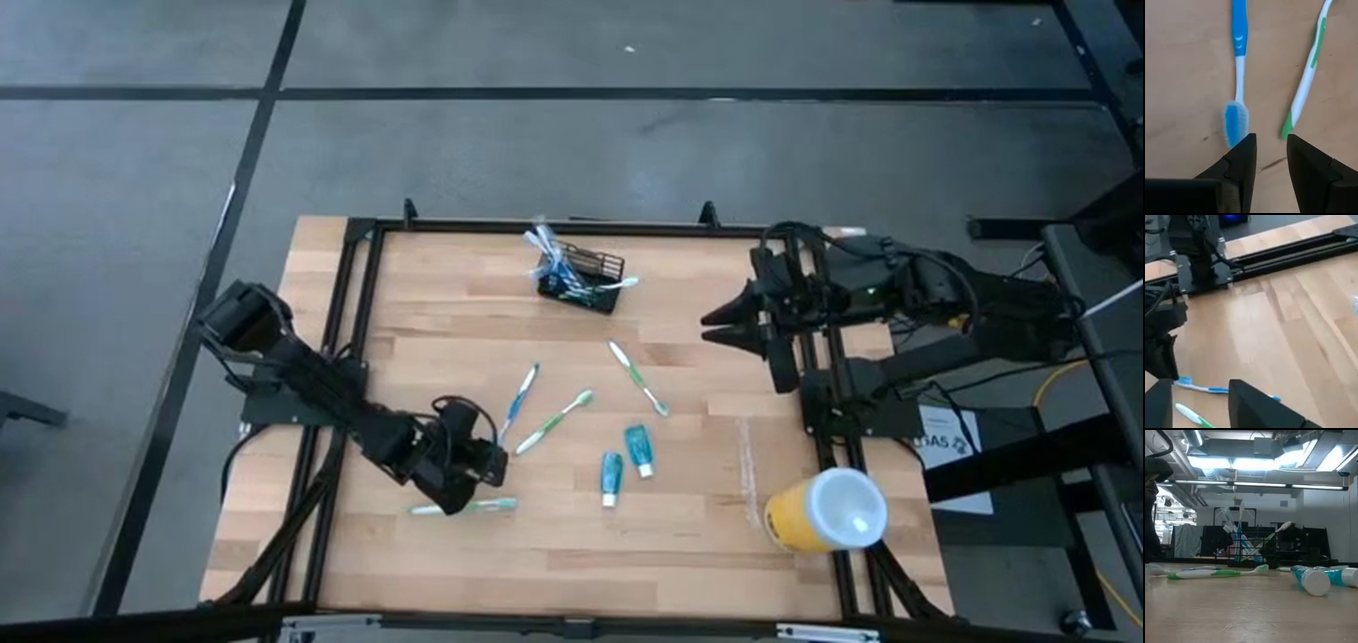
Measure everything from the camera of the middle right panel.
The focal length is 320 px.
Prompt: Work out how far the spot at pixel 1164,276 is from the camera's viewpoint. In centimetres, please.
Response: 79.1

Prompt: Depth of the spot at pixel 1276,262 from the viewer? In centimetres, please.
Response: 78.0

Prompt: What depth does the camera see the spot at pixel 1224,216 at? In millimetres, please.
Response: 2608

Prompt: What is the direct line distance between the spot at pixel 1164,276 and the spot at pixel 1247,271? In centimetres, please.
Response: 20.7

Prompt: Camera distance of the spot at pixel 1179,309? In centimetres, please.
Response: 51.5

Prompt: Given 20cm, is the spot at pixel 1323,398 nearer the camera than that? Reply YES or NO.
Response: NO

